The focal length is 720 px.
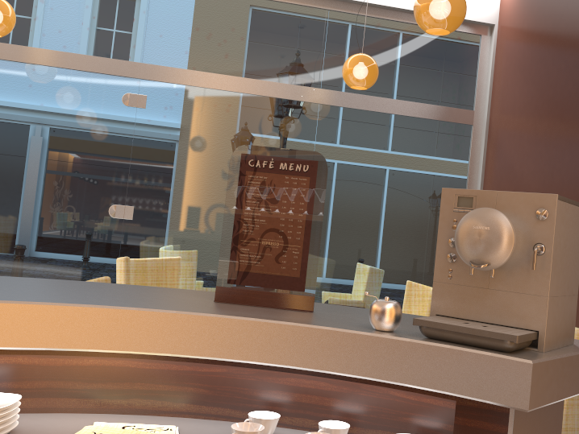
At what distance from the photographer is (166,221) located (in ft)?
21.2

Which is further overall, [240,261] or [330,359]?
[240,261]

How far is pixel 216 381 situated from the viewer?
1783 mm

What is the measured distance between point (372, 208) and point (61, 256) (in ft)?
9.28

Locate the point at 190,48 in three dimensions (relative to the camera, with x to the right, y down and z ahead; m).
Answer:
(-0.89, -1.53, 6.49)

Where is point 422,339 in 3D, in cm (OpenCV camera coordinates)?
(28, 26, 153)

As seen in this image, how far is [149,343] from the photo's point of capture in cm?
159

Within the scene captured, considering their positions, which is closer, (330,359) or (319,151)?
(330,359)

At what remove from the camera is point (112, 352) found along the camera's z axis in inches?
62.2

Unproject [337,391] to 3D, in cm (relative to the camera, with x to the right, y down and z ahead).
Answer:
(12, 42, 175)

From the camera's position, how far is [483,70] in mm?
6910

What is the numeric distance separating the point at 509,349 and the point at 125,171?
5357 millimetres

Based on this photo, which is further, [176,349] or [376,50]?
[376,50]

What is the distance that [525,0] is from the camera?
6313mm

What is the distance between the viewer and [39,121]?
6291mm

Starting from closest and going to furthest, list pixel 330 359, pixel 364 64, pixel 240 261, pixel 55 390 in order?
pixel 330 359 < pixel 55 390 < pixel 240 261 < pixel 364 64

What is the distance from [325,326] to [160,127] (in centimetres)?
512

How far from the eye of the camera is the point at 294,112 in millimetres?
6635

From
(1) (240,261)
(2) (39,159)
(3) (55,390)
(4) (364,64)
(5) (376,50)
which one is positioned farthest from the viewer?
(5) (376,50)

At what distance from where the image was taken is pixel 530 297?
5.02 feet

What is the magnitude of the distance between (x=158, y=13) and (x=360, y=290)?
3139mm

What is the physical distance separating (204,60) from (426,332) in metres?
5.35

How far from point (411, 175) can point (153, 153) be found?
2.42m
